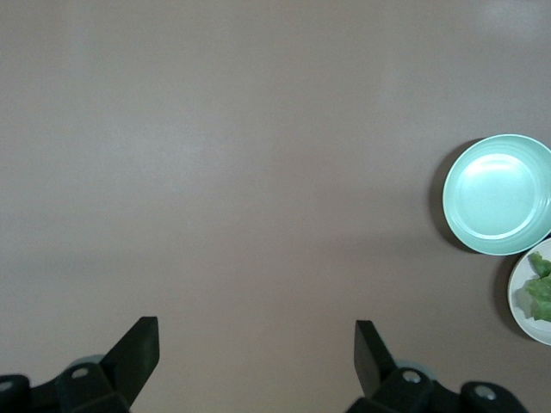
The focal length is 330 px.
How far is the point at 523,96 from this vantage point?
544 mm

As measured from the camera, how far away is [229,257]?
58.5 cm

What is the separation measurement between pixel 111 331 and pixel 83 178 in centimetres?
28.0

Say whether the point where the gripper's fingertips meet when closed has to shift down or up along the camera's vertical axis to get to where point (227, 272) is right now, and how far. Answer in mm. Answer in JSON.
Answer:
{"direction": "down", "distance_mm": 47}

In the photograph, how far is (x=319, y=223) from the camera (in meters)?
0.575

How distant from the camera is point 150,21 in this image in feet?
1.775

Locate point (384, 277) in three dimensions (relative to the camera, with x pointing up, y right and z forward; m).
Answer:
(-0.118, 0.186, 0.584)

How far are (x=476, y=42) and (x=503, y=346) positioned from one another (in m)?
0.527

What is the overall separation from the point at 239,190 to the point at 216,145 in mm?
85

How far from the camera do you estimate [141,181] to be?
0.572 metres

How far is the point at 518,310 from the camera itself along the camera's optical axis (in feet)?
1.887

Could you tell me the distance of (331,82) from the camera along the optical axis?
0.547 m

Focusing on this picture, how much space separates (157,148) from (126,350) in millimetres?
492

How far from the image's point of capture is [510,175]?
553mm

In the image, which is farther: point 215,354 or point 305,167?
point 215,354

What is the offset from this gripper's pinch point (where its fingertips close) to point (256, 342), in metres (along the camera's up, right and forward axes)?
(-0.176, -0.030, 0.437)

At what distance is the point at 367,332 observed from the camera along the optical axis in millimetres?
136

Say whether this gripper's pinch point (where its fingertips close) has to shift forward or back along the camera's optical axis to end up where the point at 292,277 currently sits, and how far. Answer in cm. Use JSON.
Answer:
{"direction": "forward", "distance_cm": 42.2}

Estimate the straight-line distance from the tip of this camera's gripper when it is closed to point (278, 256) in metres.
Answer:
0.419

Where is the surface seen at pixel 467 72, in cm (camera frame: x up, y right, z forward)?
(22.5, 31.1, 54.2)

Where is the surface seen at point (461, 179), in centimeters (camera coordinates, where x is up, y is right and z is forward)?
(5.1, 30.7, 55.4)

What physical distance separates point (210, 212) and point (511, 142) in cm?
51.0

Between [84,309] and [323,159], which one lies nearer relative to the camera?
[323,159]

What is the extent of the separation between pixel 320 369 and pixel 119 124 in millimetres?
558

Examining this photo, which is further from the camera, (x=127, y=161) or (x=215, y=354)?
(x=215, y=354)
